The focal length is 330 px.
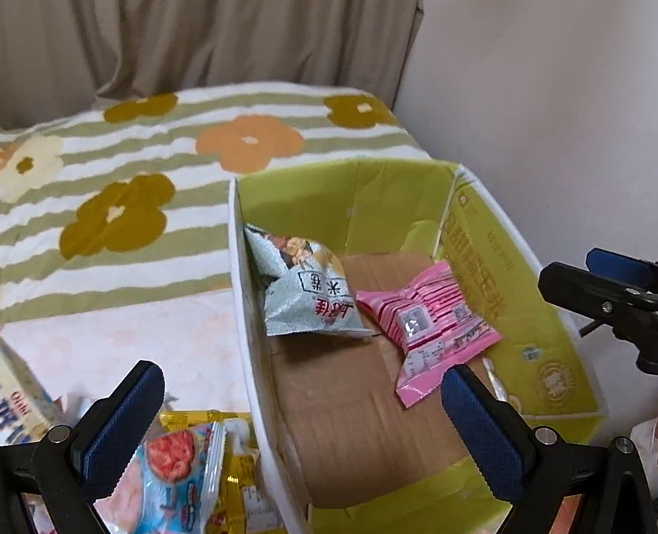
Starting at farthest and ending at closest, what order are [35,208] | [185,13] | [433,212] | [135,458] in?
[185,13] > [35,208] > [433,212] > [135,458]

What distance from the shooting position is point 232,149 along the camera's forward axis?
0.80 metres

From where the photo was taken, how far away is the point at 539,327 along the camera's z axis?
25.4 centimetres

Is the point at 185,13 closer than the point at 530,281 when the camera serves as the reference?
No

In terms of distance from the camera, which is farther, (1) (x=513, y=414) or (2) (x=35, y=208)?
(2) (x=35, y=208)

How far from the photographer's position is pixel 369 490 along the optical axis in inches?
9.09

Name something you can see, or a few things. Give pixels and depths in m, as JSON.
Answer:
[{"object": "worktop", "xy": [176, 340], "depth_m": 0.301}]

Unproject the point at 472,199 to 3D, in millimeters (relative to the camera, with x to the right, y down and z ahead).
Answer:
(155, -73, 327)

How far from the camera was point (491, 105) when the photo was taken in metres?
0.81

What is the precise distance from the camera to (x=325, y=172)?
30.5 cm

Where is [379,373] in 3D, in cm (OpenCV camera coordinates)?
(5.0, 10.4, 30.9)

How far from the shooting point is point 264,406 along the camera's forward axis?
0.580 ft

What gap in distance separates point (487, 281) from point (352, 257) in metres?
0.16

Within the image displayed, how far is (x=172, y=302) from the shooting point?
328 millimetres

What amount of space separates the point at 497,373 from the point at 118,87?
1.41 metres

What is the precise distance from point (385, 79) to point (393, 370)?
4.151 feet

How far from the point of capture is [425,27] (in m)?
0.96

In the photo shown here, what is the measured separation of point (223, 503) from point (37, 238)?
71.9cm
